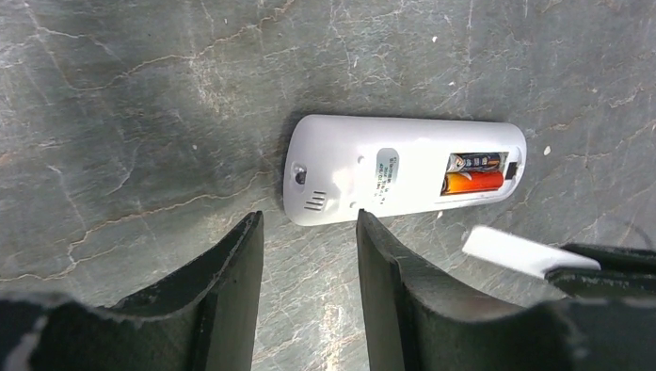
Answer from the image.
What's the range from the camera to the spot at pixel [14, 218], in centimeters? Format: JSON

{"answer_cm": 11.9}

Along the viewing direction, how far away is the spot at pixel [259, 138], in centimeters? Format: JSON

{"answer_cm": 15.4}

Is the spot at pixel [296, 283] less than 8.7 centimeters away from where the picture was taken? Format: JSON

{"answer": false}

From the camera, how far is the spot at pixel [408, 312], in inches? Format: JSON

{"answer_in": 2.8}

